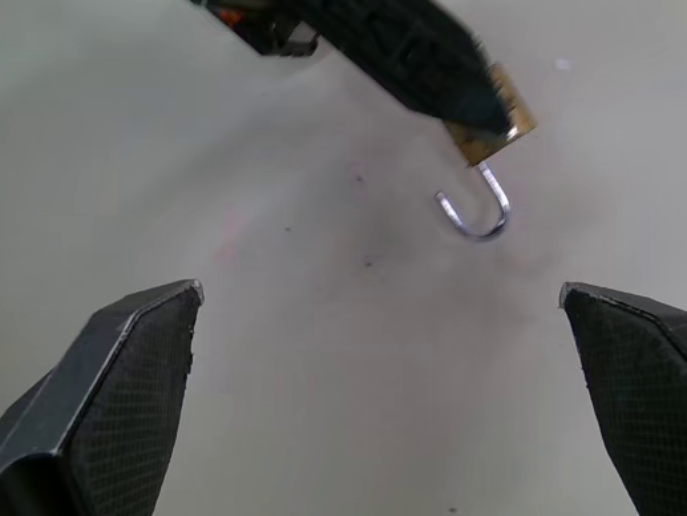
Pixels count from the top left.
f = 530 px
I'd like the distance from the camera to the point at (351, 194). Roughly is fine. -> 8 inches
Between the brass padlock near (516, 116) and the point at (671, 450), what's the distance? Roughly is fine. -> 4 inches
What's the distance to the brass padlock near (516, 116) from the camera position? Roughly is fine. -> 6 inches
